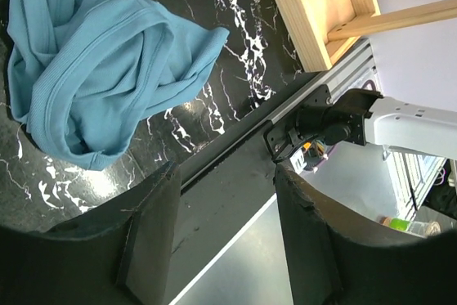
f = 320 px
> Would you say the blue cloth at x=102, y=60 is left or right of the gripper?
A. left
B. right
A.
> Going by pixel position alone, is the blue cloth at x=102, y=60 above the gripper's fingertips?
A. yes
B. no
A.
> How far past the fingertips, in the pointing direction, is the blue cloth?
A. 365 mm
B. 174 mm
B.
